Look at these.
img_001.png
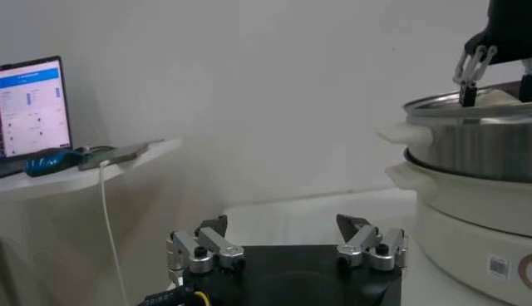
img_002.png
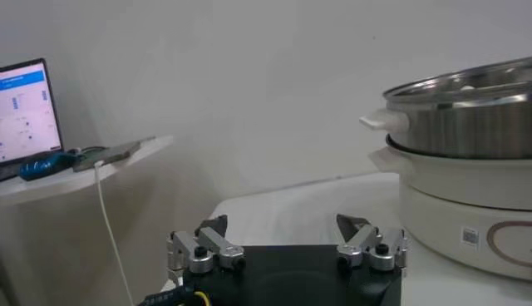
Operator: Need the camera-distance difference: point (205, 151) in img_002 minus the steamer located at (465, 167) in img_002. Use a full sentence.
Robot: The distance from the camera to point (205, 151) in img_002 exceeds that to the steamer located at (465, 167) in img_002 by 461 mm.
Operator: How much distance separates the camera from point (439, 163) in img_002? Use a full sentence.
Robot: Looking through the camera, point (439, 163) in img_002 is about 311 mm away.
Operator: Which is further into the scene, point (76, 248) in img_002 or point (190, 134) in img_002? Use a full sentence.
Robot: Given point (76, 248) in img_002 and point (190, 134) in img_002, the farther one from the lens is point (76, 248) in img_002.
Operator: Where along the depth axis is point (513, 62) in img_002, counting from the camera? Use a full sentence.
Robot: The camera is separated from point (513, 62) in img_002 by 439 mm.
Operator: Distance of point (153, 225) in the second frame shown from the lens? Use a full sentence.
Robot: From where the picture was taken, point (153, 225) in the second frame shown is about 828 mm away.
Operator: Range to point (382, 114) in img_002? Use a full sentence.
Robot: The distance from the camera to point (382, 114) in img_002 is 370 mm.
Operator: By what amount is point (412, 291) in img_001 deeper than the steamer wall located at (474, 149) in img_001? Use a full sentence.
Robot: The depth gap between the steamer wall located at (474, 149) in img_001 and the farther point (412, 291) in img_001 is 66 mm.
